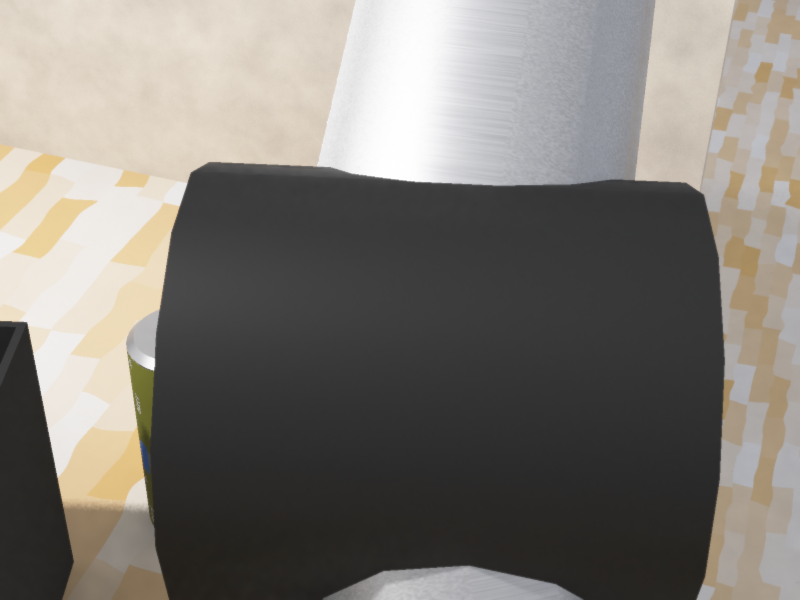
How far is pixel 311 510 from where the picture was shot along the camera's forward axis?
211 mm

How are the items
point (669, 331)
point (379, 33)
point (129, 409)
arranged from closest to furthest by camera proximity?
point (669, 331), point (379, 33), point (129, 409)

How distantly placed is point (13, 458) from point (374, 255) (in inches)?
17.91

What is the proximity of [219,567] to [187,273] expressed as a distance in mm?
48

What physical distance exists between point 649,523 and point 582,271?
4.1 centimetres

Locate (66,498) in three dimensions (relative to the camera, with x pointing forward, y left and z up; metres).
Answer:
(0.781, 0.193, -0.115)

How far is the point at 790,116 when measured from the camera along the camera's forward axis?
2.599 m

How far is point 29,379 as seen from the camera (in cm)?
64.6

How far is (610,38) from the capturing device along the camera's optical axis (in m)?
0.254

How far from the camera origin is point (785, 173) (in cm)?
243.7

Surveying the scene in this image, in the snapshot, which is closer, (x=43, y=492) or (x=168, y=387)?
(x=168, y=387)

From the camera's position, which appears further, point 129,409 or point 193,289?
point 129,409

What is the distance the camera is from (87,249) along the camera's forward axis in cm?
97.4

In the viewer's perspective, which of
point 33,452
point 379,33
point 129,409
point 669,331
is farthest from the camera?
point 129,409

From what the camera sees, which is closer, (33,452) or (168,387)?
(168,387)

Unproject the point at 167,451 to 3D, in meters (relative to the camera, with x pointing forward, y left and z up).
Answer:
(0.208, 0.036, -0.023)

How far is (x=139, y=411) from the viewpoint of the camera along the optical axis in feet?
2.305

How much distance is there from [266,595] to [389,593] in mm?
23

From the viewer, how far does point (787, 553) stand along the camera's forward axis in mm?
1722

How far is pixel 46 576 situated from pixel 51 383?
7.68 inches

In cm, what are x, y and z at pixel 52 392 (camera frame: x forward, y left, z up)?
(85.2, 22.0, -5.8)

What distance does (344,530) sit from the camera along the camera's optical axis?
0.697ft

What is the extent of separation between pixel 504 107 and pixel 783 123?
8.091ft
